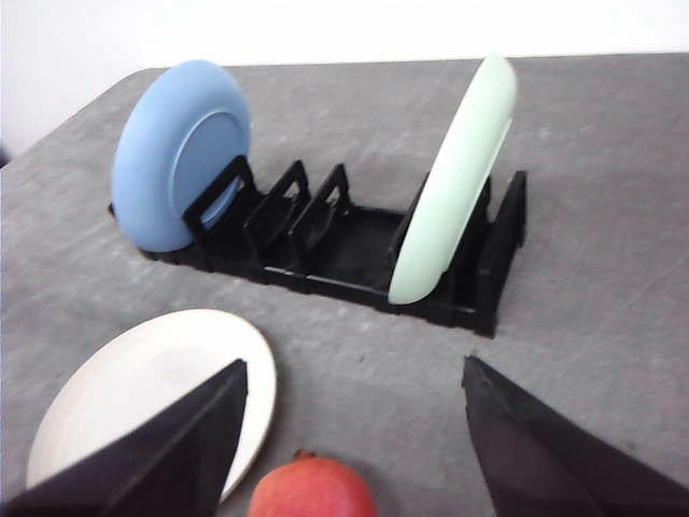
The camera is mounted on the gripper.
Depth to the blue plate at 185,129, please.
41.9 centimeters.
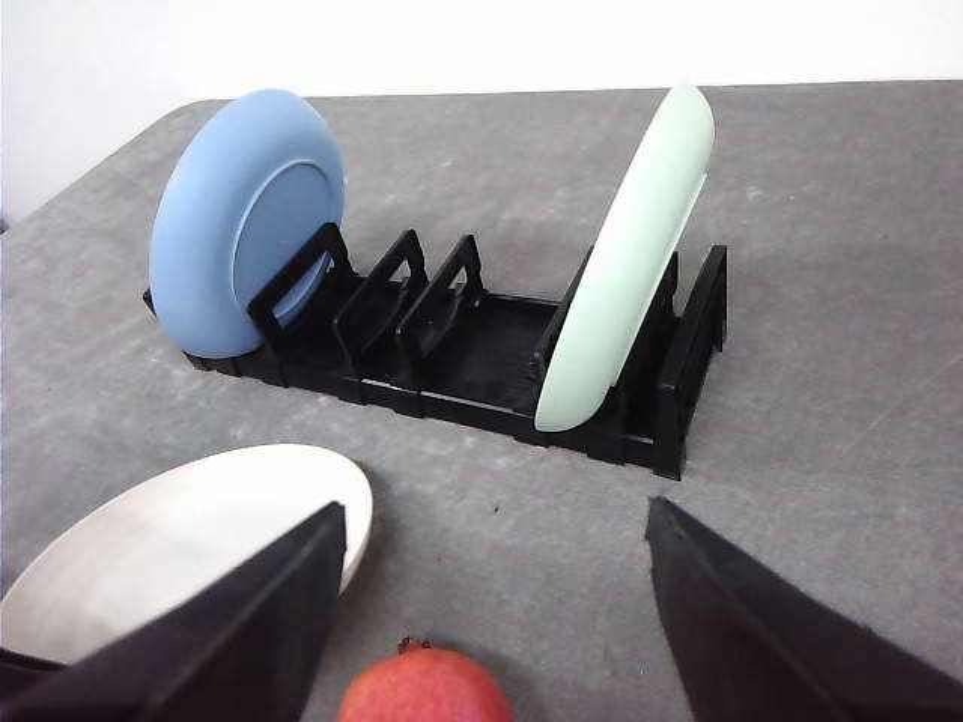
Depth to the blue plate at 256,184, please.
42.2 centimeters.
